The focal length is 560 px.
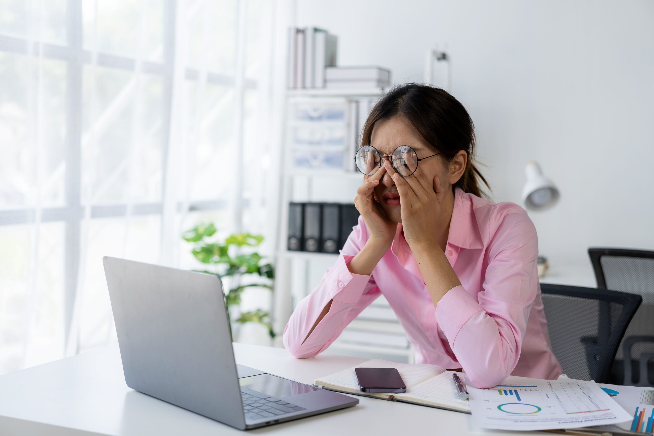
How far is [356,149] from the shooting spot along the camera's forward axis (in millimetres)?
2688

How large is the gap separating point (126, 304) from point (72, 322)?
3.72 feet

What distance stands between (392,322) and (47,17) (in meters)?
1.90

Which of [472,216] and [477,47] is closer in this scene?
[472,216]

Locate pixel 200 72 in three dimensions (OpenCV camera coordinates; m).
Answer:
(-0.57, -0.66, 2.53)

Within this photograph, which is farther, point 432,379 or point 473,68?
point 473,68

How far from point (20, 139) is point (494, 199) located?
1.98m

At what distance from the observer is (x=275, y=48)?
10.2 feet

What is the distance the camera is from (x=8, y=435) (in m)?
0.88

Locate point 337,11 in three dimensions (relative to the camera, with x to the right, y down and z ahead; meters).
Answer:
(0.06, -1.19, 3.20)

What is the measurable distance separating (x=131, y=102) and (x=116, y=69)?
0.44ft

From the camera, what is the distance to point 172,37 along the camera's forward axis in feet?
7.84

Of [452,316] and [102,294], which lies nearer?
[452,316]

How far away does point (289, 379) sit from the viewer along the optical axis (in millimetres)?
1074

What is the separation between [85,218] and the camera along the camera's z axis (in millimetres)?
1977

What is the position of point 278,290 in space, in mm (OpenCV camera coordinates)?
(-260, 388, 2986)

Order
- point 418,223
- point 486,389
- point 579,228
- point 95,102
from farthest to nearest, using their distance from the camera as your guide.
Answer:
point 579,228 > point 95,102 > point 418,223 > point 486,389

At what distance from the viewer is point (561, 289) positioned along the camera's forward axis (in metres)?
1.43

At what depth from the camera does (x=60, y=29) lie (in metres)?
1.88

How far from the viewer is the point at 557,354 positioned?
1431mm

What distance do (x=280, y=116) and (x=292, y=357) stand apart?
6.13 ft

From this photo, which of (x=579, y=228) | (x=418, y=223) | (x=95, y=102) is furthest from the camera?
(x=579, y=228)

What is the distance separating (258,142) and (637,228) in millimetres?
1946
